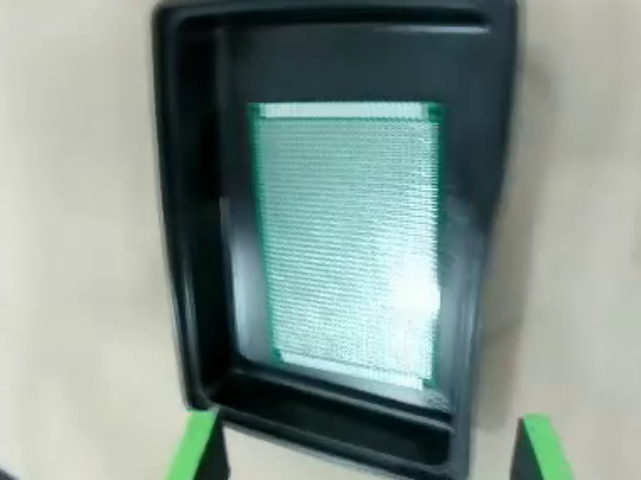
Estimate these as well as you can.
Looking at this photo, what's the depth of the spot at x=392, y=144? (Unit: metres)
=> 0.222 metres
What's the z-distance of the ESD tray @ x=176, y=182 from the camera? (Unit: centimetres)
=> 24.0 centimetres
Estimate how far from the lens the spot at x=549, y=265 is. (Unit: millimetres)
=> 208 millimetres
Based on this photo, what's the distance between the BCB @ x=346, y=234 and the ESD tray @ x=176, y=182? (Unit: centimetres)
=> 7.2 centimetres
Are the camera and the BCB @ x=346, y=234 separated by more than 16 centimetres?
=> Yes
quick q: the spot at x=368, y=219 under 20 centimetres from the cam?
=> No
